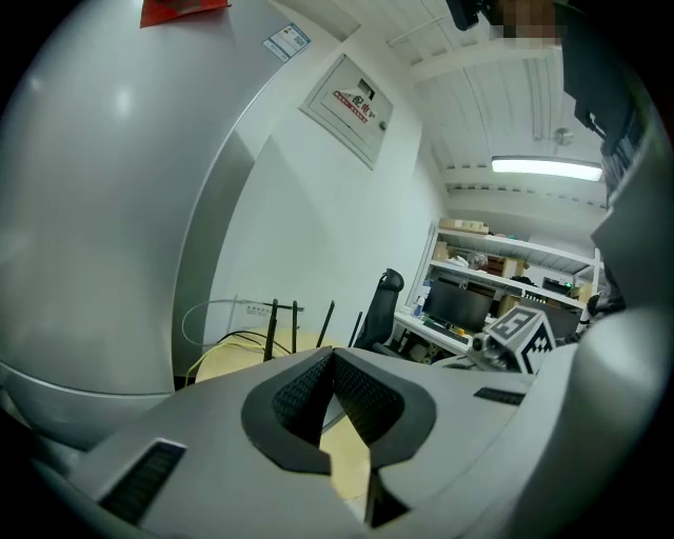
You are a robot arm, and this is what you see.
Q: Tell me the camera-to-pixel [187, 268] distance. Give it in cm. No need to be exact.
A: Approx. 45 centimeters
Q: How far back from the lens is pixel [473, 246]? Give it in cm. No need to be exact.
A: Approx. 183 centimeters
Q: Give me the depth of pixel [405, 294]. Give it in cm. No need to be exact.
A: Approx. 188 centimeters
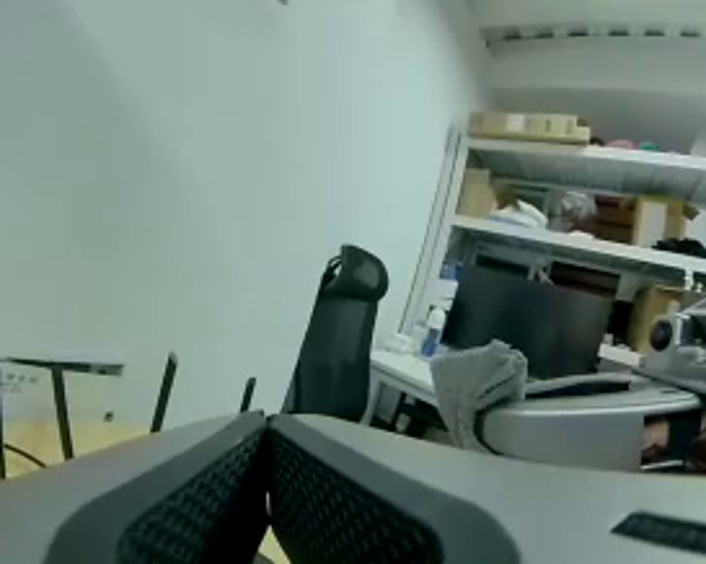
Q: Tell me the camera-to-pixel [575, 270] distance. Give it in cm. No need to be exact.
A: Approx. 239 centimeters
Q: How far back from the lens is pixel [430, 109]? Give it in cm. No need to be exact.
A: Approx. 186 centimeters
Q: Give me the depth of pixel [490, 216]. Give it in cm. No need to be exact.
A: Approx. 205 centimeters
